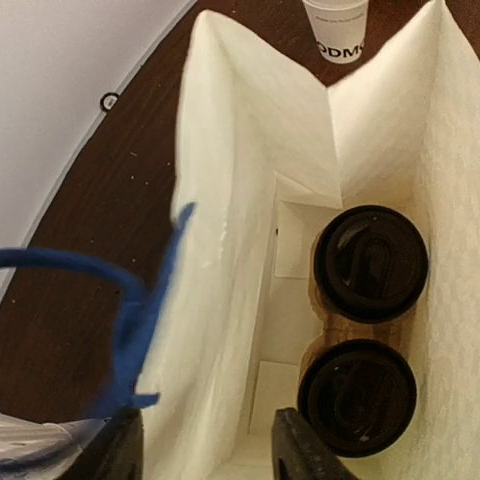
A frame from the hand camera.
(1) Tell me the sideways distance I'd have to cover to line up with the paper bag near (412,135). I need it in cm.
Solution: 12.8 centimetres to the right
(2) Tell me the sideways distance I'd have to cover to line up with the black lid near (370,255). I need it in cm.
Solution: 11.5 centimetres to the right
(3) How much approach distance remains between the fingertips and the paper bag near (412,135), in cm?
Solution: 12.7 centimetres
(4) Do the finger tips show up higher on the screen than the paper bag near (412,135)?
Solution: no
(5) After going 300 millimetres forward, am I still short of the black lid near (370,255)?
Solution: no
